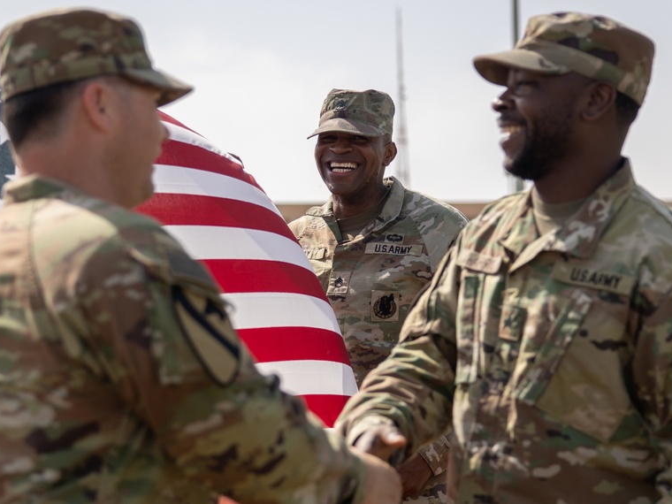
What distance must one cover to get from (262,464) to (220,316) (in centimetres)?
33

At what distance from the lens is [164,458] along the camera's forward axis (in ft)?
7.03

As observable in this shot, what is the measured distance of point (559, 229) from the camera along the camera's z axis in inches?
114

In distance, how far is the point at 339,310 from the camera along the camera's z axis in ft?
17.2

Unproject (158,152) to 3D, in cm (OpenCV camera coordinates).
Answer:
(-42, -23, 240)

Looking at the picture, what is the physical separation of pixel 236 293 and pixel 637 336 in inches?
97.1

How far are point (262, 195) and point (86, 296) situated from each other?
11.0 ft

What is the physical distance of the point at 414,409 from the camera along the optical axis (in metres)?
3.02

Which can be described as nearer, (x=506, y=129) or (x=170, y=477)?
(x=170, y=477)

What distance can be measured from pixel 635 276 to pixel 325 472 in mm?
1012

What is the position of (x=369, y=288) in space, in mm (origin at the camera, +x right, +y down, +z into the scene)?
(166, 184, 5137)

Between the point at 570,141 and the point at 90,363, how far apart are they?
1572 millimetres

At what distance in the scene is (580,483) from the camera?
275 centimetres

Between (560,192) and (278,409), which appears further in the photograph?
(560,192)

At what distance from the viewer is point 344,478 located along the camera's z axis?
7.64 ft

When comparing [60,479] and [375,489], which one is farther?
[375,489]

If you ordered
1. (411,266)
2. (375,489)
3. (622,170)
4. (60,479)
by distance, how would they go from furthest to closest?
(411,266), (622,170), (375,489), (60,479)

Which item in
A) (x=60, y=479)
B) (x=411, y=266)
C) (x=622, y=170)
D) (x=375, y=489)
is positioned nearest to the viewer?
(x=60, y=479)

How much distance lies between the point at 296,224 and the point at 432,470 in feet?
5.45

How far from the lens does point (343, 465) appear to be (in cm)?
231

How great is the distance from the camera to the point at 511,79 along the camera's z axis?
302 cm

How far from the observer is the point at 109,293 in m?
1.94

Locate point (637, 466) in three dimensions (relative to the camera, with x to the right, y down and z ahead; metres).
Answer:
(0.79, 0.56, 2.70)
